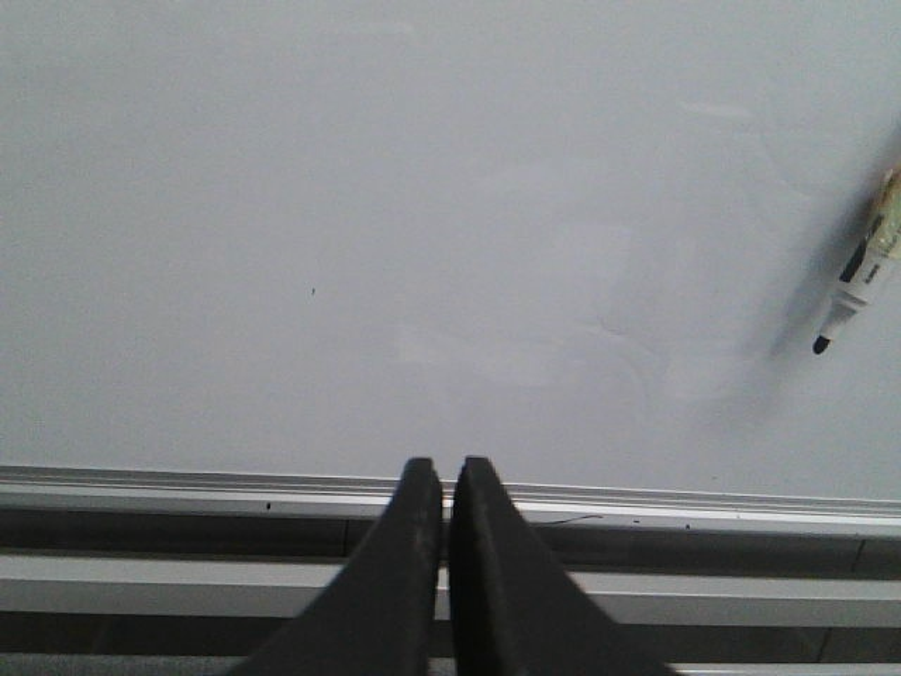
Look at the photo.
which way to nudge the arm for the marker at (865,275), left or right Right.
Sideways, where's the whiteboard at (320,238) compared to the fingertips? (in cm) Left 4.8 cm.
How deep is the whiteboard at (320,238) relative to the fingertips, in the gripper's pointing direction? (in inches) 6.4 in.
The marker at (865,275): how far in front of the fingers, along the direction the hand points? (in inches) 6.2 in.
